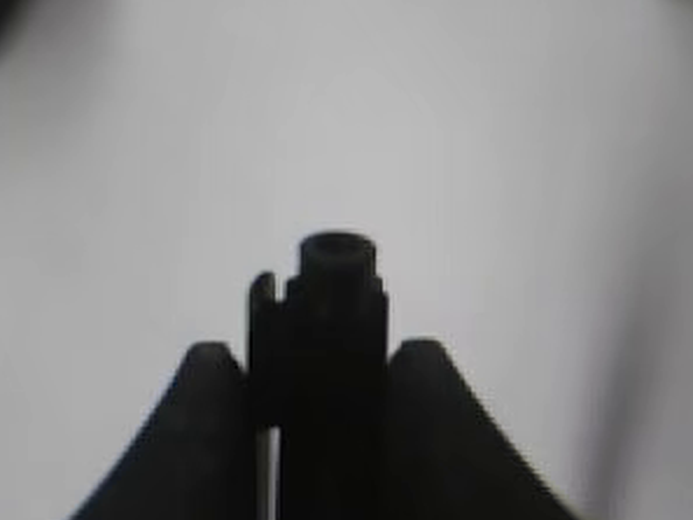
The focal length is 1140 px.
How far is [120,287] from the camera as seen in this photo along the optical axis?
27.0cm

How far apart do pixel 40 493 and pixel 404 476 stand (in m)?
0.201

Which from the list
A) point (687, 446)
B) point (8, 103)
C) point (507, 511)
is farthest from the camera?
point (8, 103)

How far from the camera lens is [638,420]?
0.805 ft

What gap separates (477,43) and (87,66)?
3.59 inches

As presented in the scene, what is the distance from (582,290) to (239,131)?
0.275ft

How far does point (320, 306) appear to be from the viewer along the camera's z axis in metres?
0.108

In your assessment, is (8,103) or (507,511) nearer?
(507,511)

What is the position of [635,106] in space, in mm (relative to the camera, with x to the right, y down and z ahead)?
(60, -32, 238)

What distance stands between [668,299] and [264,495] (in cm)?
14.5

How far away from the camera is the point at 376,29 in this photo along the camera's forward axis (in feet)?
0.815

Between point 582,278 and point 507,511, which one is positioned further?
point 582,278

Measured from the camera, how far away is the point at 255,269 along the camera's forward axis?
0.262m

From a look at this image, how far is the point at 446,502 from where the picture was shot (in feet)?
0.290

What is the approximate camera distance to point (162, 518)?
8.6cm

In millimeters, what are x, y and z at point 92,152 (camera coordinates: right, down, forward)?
(-60, -25, 268)

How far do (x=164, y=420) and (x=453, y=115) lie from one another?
0.158m

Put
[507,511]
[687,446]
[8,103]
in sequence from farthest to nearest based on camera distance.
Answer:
[8,103], [687,446], [507,511]

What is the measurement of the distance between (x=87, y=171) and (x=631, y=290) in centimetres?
12.7

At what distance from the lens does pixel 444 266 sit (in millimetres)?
252

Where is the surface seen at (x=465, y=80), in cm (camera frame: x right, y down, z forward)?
(2.6, -3.9, 24.5)

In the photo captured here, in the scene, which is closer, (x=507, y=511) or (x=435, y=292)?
(x=507, y=511)

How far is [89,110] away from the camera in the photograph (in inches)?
10.49
